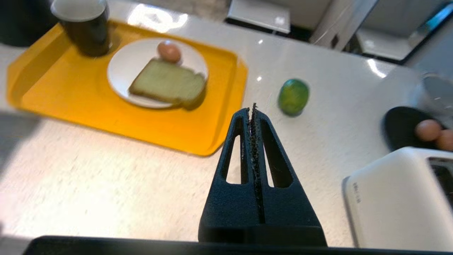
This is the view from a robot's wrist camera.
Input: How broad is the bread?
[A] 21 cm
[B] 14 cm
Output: B
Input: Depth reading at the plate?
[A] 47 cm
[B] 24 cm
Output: A
